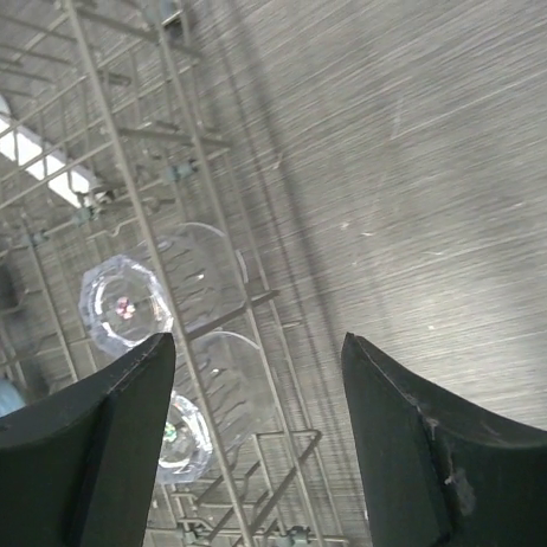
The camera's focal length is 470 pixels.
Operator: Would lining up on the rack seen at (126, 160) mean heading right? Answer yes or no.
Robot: no
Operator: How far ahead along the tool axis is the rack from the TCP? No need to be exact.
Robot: about 4 inches
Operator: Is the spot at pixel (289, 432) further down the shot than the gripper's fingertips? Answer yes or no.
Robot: yes
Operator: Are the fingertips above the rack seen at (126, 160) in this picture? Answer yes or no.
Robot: no
